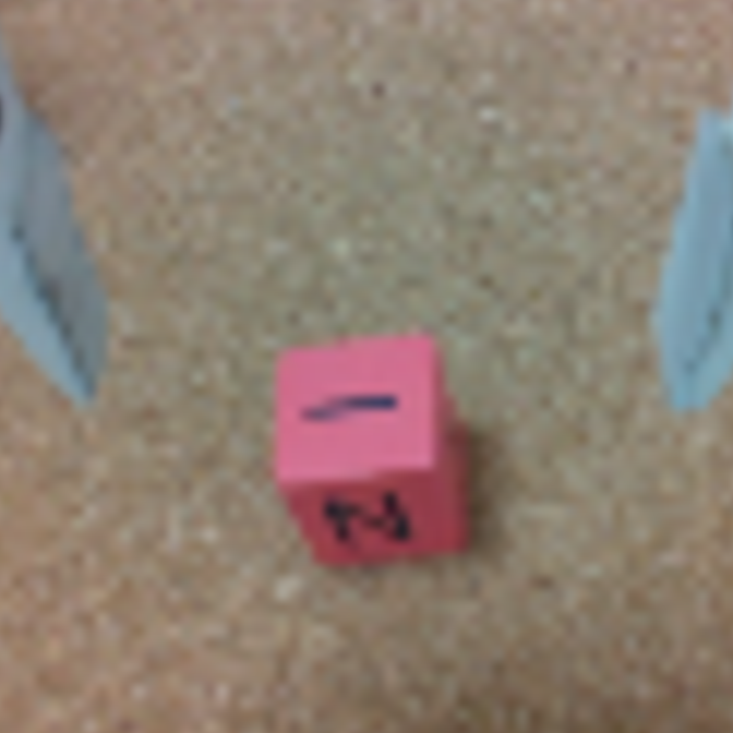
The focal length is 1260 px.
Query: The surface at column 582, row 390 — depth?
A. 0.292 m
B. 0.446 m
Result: A
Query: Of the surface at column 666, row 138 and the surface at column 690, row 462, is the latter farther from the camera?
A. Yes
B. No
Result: B
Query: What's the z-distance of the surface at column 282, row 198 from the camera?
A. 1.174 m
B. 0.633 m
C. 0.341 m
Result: C
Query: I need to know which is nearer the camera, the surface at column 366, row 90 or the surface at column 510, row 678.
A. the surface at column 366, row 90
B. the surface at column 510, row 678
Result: B
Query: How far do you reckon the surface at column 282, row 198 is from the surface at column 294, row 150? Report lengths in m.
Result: 0.017 m.
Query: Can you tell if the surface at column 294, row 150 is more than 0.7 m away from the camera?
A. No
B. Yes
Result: A
